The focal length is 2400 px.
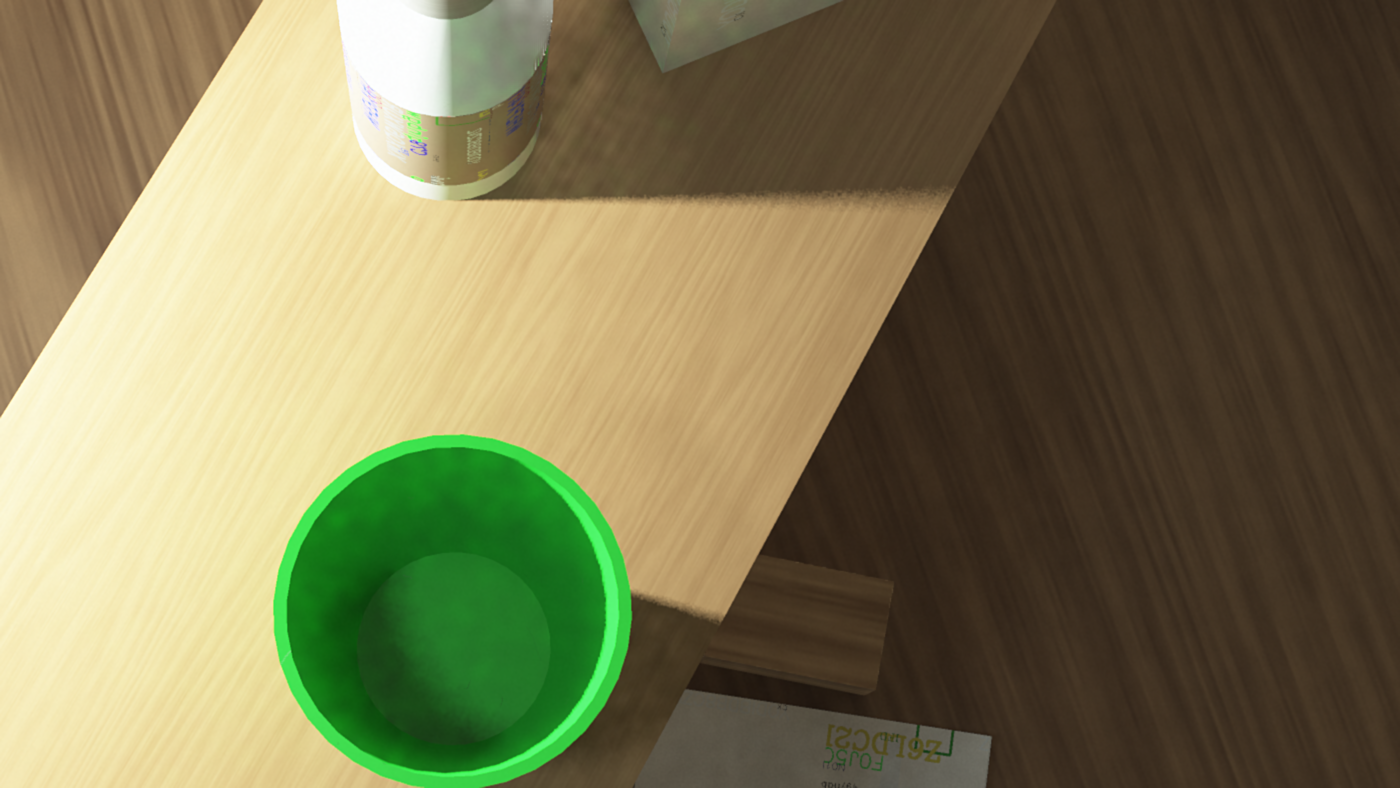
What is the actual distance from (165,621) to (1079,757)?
0.58m

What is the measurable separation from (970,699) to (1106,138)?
283 millimetres

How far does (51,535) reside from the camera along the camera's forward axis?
0.64 metres

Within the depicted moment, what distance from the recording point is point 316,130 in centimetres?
66.4

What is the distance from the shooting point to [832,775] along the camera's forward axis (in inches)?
42.43

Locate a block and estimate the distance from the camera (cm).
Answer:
(805,626), 107.7 cm

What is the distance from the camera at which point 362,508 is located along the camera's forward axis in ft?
1.88

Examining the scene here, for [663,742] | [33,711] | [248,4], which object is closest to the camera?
[33,711]

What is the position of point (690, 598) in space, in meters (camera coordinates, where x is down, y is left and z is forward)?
(0.055, 0.003, 0.648)

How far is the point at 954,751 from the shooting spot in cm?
108.5

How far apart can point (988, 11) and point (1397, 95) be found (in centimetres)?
56.8

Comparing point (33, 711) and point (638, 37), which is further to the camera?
point (638, 37)

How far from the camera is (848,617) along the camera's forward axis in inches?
42.50

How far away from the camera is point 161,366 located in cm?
64.7

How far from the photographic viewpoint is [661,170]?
0.67 metres

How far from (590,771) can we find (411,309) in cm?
13.5

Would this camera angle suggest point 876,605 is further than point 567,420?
Yes

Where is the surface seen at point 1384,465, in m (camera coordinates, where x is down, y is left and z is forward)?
(0.034, -0.329, 1.153)
